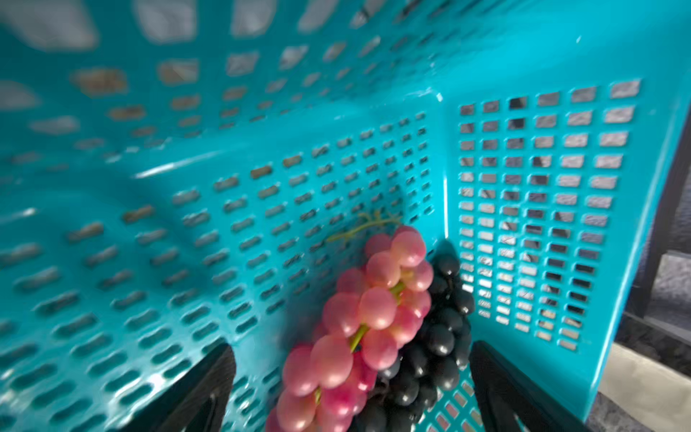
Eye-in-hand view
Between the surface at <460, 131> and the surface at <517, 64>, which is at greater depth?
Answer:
The surface at <460, 131>.
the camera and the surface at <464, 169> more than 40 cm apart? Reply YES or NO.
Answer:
NO.
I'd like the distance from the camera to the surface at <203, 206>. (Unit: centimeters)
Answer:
10.9 cm.
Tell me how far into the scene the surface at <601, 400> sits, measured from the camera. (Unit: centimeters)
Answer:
55.9 cm.
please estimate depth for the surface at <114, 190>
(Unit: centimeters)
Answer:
9.1 cm.
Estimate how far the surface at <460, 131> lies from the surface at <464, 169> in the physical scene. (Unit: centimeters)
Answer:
2.7 cm.
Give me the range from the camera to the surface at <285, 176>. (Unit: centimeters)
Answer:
12.5 cm.
